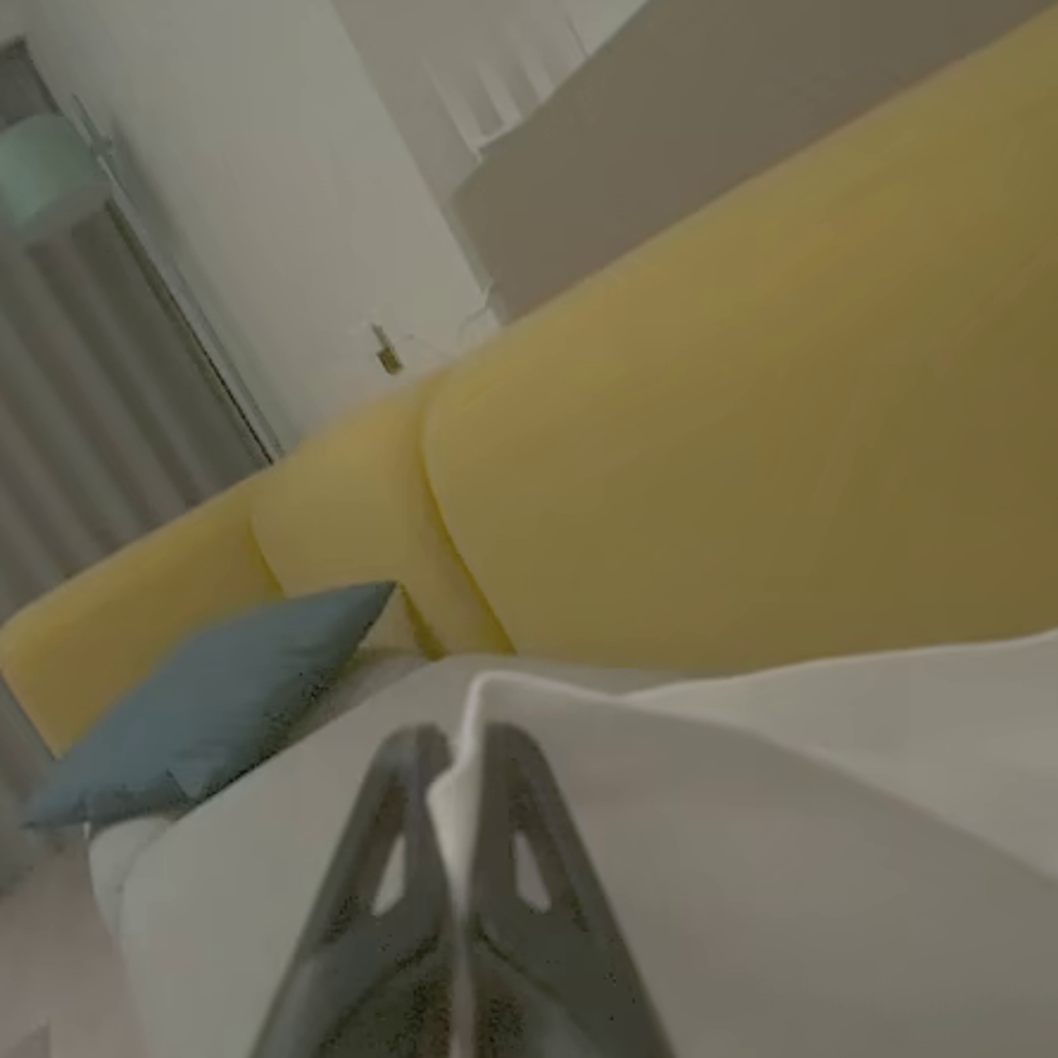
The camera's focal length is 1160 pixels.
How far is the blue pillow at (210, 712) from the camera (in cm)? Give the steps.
Physical size: about 49.0 cm
Edges: (91, 823), (346, 587)
Size in pixels = sqrt((346 - 91)^2 + (823 - 587)^2) = 347 px
Depth = focal length * physical size / size in pixels = 1160 * 49.0 / 347 = 163.8 cm
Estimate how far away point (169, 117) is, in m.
2.564
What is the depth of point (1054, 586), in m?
0.651
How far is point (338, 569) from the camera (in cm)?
203.8
